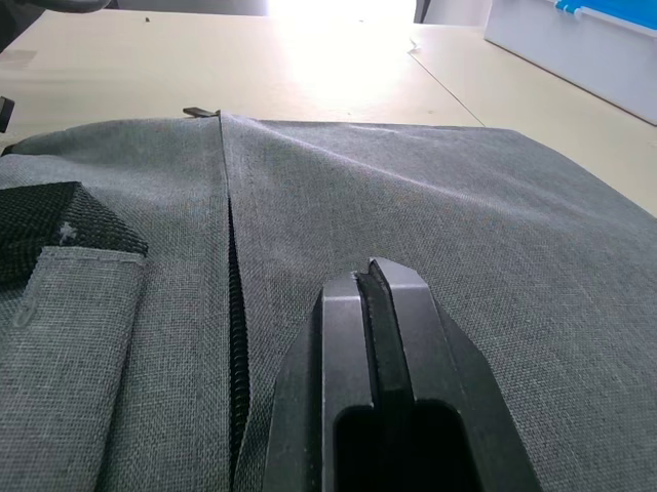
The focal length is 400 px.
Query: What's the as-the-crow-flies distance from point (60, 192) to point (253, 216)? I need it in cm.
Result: About 5.5 cm
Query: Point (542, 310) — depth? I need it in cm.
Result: About 11.0 cm
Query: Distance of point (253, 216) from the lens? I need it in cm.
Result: About 12.7 cm
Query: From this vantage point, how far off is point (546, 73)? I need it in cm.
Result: About 45.0 cm
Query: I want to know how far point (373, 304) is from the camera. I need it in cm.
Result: About 7.5 cm
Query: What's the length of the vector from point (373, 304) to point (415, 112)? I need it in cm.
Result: About 28.8 cm
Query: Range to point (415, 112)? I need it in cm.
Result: About 32.9 cm
